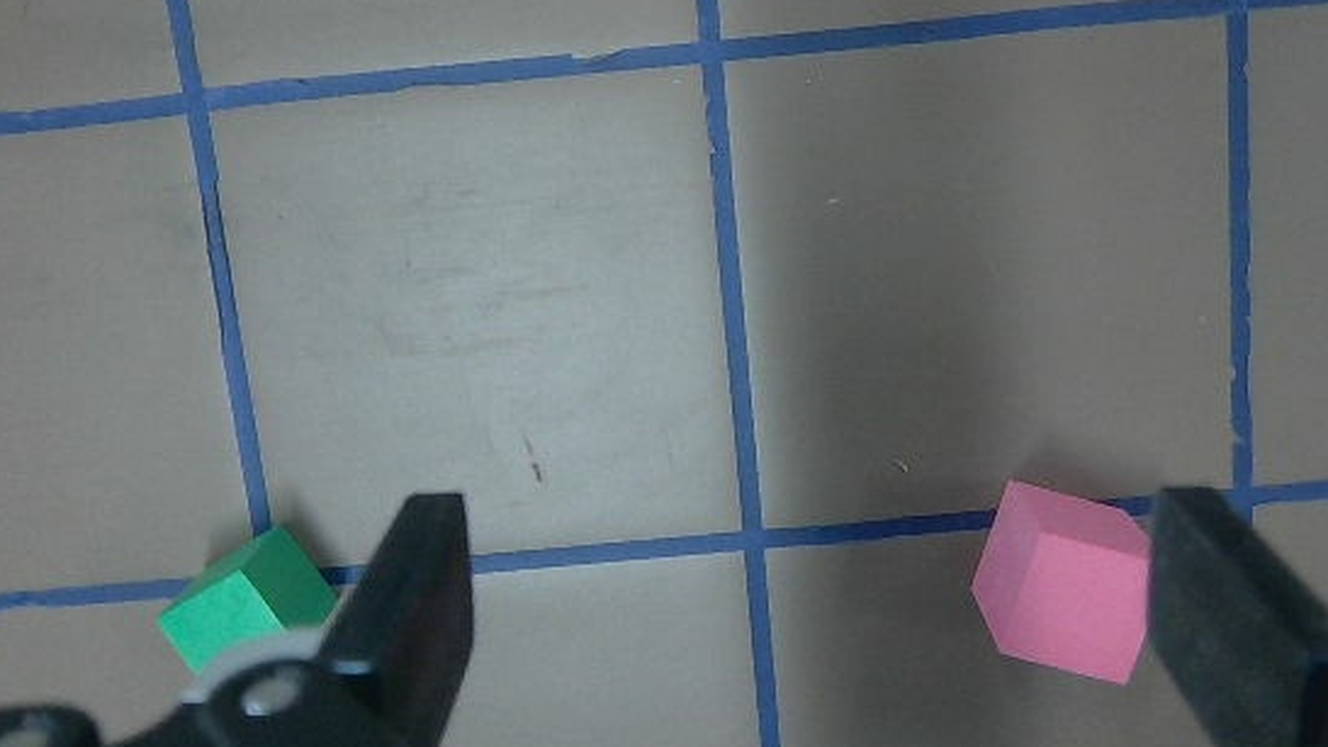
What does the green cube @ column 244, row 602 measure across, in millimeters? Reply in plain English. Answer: Width-wise, the green cube @ column 244, row 602 comes in at 42mm.
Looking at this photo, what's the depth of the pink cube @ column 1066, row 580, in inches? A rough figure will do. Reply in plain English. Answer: The z-distance from the camera to the pink cube @ column 1066, row 580 is 19in.
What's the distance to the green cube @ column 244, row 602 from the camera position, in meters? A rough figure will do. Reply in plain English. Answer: The green cube @ column 244, row 602 has a depth from the camera of 0.51m.
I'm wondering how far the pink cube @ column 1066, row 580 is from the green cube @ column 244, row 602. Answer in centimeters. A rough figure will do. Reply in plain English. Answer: The distance separating the green cube @ column 244, row 602 and the pink cube @ column 1066, row 580 is roughly 36cm.
